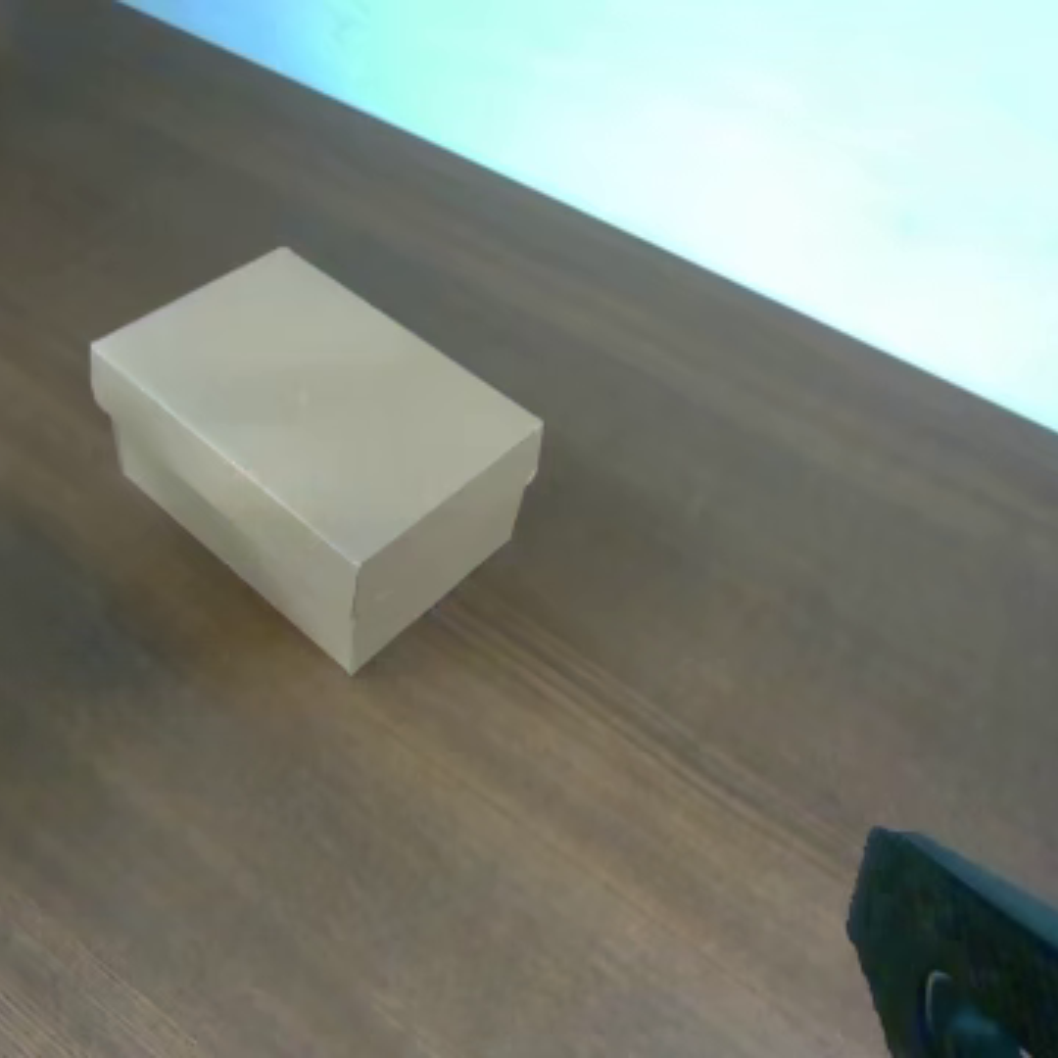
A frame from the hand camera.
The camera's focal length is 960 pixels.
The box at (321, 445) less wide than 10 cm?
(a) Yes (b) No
b
